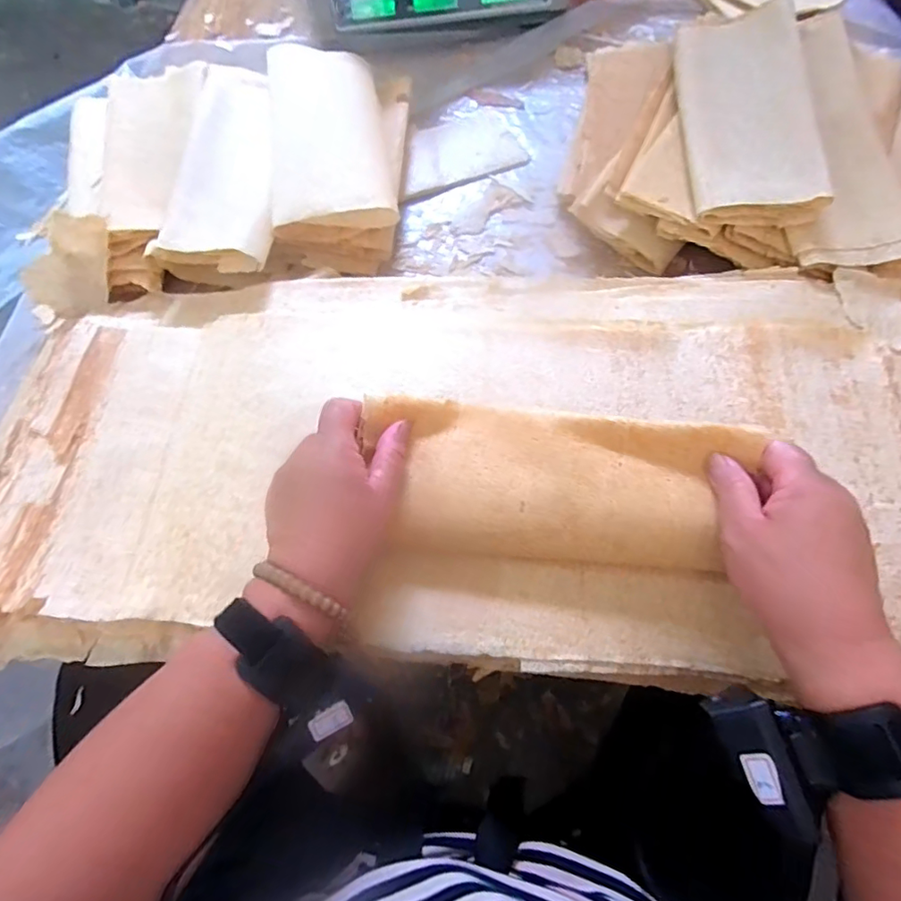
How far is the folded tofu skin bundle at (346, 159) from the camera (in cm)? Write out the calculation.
Endpoints: (340, 52), (340, 273)
Physical span ≈ 23.6 cm
Apparent span = 273 - 52 = 221 px
Focal length ≈ 540 px
Distance from the camera = focal length · physical span / apparent span = 540 · 23.6 / 221 = 57.7 cm
